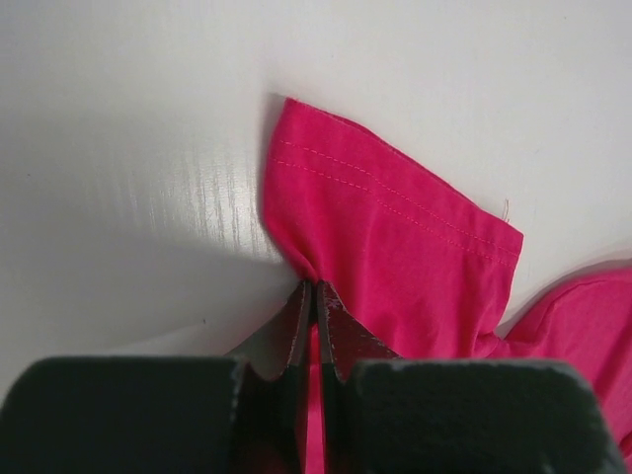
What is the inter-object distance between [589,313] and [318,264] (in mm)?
262

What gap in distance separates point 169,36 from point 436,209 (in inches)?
4.94

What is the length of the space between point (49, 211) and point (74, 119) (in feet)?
0.085

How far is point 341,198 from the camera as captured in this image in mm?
146

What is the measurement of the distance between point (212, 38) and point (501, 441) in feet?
0.410

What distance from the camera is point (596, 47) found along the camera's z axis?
22.6 cm

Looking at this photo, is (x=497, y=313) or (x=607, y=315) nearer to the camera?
(x=497, y=313)

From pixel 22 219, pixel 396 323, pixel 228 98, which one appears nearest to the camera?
pixel 22 219

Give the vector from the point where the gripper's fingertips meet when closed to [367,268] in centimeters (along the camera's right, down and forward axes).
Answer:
(2.2, -0.7, 1.0)

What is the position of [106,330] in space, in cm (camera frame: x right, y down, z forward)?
(-6.6, 2.7, 11.9)

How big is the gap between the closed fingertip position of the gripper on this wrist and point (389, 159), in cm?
6.0

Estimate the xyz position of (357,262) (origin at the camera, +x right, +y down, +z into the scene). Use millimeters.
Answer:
(16, 7, 153)

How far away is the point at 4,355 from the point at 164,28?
10.2 cm

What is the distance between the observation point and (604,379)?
0.332m

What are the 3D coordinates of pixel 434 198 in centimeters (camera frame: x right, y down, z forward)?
(5.2, -2.0, 17.4)

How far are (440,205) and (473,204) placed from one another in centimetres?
2.5

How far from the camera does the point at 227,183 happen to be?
0.129m

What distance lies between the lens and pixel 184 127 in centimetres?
11.8

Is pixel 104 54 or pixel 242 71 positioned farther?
pixel 242 71

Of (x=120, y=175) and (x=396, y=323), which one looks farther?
(x=396, y=323)

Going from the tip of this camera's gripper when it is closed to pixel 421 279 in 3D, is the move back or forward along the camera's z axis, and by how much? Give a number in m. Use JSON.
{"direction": "forward", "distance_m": 0.029}

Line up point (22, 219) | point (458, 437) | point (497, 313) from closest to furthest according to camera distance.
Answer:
point (458, 437) < point (22, 219) < point (497, 313)

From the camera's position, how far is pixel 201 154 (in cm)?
12.3

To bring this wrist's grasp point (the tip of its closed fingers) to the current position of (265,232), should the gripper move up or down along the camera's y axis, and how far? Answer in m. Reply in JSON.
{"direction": "up", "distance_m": 0.021}

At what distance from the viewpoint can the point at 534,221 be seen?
234 mm

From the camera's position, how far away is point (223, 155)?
12.6cm

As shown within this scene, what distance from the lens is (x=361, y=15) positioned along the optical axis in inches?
5.54
